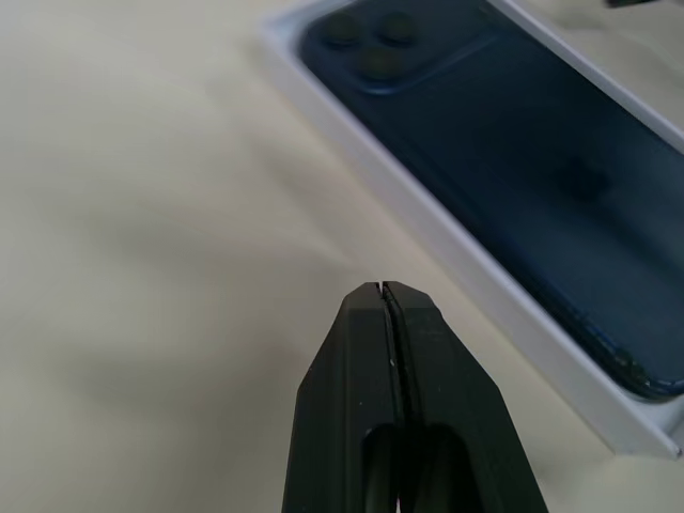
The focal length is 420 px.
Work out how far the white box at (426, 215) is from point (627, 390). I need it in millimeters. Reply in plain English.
The real-world distance between the white box at (426, 215) and point (627, 390) is approximately 62 millimeters.
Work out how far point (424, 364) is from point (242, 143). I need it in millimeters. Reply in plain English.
The real-world distance between point (424, 364) and point (242, 143) is approximately 95 millimeters.
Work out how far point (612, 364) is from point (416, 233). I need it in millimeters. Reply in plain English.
The real-world distance between point (612, 364) and point (416, 233) is approximately 57 millimeters.
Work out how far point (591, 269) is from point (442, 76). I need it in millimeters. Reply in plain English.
The real-world distance between point (591, 269) and point (442, 76) is approximately 68 millimeters.
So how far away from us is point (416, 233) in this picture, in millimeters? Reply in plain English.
In camera coordinates, point (416, 233) has a depth of 118 millimeters.
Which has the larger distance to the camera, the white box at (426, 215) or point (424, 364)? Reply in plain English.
Comparing point (424, 364) and the white box at (426, 215), the more distant object is the white box at (426, 215).
